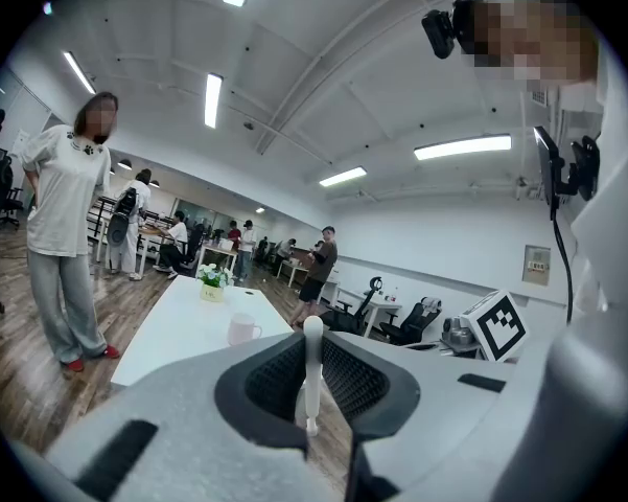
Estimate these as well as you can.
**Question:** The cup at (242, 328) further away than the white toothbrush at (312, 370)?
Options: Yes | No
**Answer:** Yes

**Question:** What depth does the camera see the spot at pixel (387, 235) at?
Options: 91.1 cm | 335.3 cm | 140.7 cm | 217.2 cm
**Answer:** 335.3 cm

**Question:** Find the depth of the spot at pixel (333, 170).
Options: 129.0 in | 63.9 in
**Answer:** 129.0 in

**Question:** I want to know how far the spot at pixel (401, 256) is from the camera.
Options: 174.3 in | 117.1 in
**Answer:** 117.1 in

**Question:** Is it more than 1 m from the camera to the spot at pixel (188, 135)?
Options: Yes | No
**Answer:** Yes

